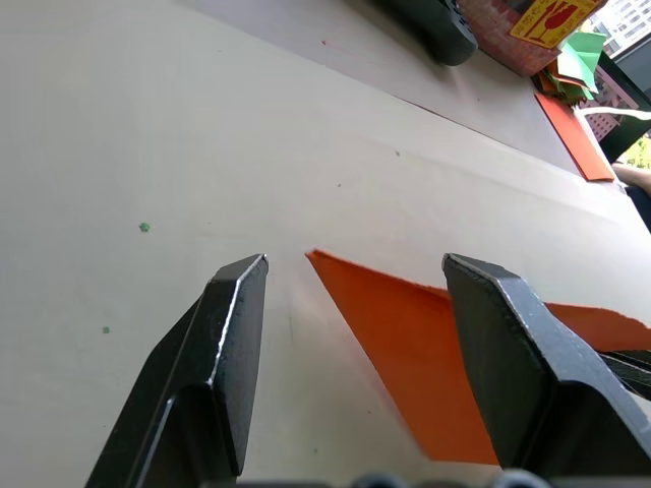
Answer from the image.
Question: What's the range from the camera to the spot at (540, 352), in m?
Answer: About 0.061 meters from the camera.

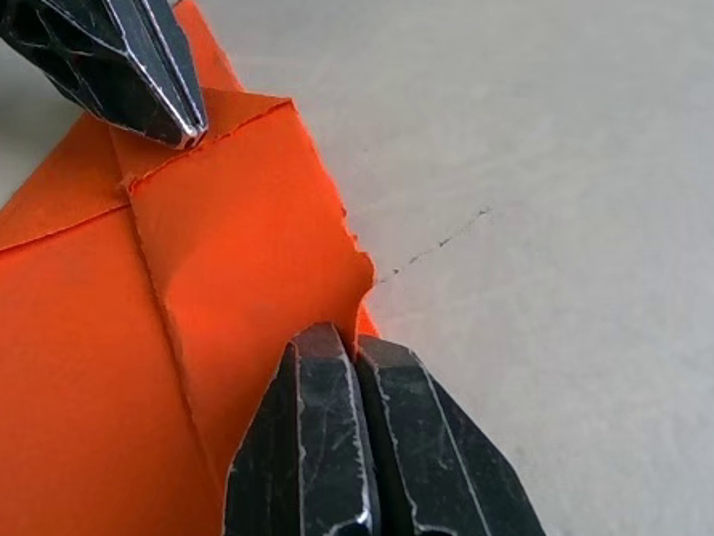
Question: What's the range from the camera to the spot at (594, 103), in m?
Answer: About 0.145 meters from the camera.

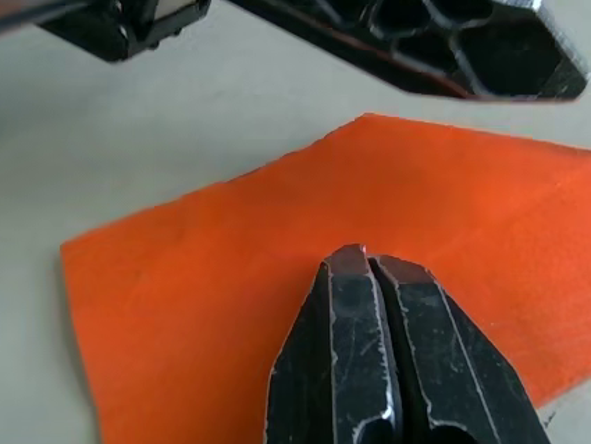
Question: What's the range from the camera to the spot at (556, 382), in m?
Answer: About 0.093 meters from the camera.

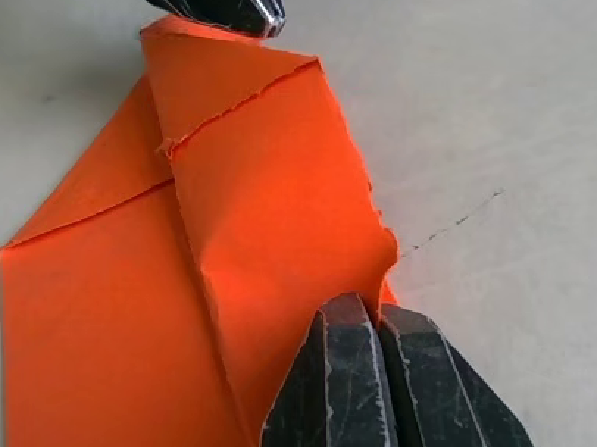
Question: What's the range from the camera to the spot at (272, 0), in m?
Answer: About 0.135 meters from the camera.

